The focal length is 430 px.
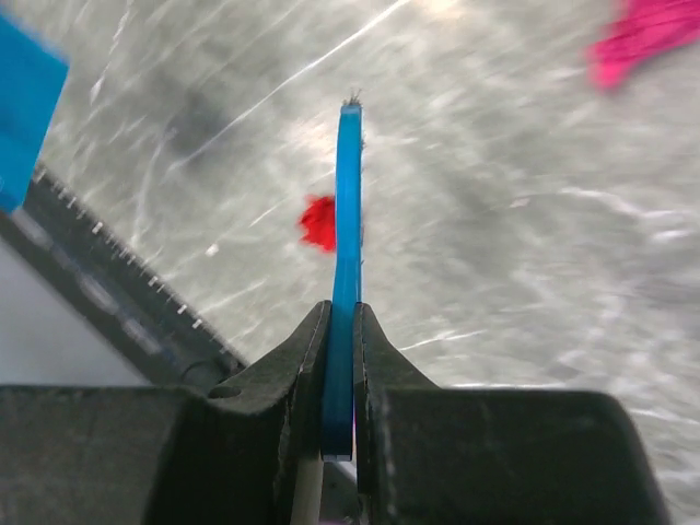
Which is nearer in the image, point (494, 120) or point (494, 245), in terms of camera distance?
point (494, 120)

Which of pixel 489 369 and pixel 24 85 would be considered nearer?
pixel 24 85

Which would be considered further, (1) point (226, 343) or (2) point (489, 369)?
(1) point (226, 343)

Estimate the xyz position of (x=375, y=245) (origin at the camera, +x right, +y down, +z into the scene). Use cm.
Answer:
(1.4, -1.1, 33.8)

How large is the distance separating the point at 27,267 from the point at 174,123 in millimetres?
275

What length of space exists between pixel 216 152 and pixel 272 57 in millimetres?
92

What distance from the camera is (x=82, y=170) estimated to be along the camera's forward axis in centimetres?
41.7

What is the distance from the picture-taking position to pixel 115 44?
363 mm

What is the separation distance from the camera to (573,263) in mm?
294

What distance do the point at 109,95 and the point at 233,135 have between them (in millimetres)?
131

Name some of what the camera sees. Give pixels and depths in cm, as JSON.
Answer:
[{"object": "brush", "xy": [349, 242], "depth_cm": 15.2}, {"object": "magenta wad", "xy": [645, 38], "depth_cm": 22.9}, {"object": "red scrap", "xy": [316, 222], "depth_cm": 33.5}]

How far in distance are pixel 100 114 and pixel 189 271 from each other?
165 mm

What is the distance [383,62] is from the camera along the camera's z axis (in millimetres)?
296

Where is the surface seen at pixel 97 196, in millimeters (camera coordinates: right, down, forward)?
(-257, -63, 421)

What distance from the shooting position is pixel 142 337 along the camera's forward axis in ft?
1.488

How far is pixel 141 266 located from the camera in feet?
1.402

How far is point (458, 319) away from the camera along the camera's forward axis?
334mm

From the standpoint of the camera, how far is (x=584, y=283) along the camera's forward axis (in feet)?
0.969
